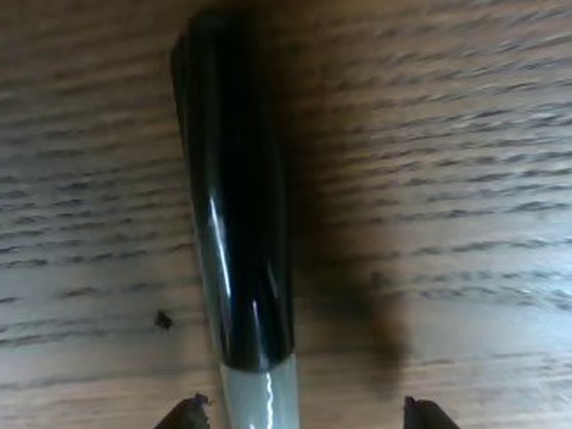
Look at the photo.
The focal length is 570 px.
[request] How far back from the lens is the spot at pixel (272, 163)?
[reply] 7.9cm
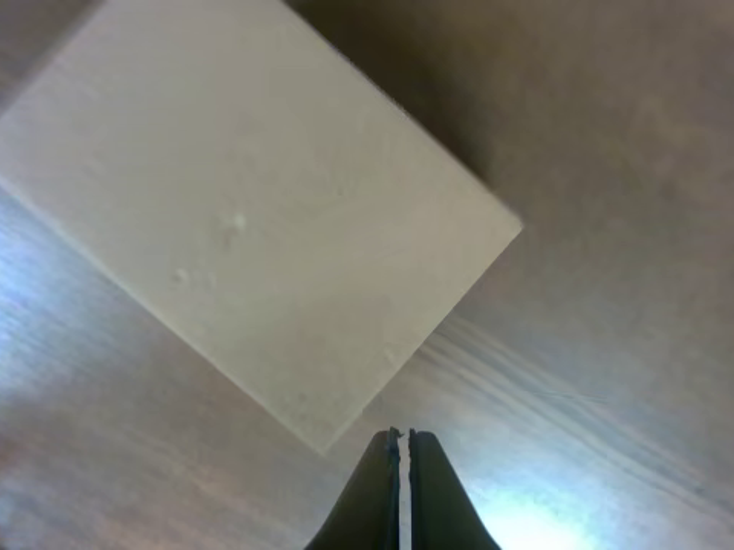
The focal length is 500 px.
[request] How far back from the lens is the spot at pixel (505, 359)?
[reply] 32.7cm
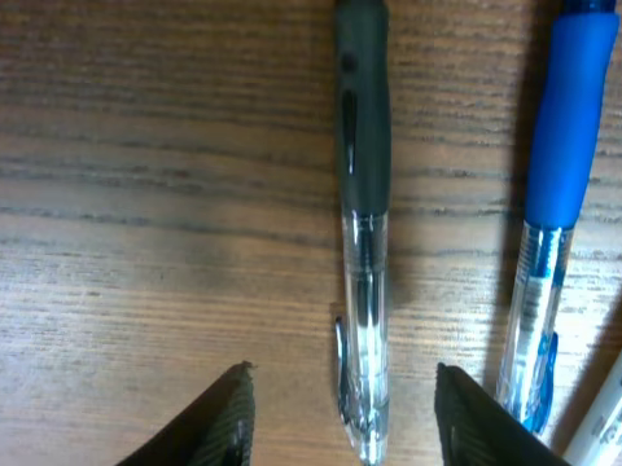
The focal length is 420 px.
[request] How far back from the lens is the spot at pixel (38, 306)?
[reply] 12.7cm
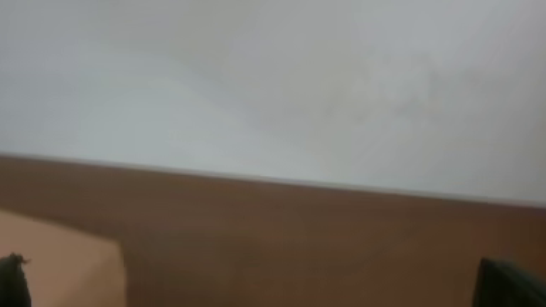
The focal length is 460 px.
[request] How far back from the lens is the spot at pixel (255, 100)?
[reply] 67.0cm
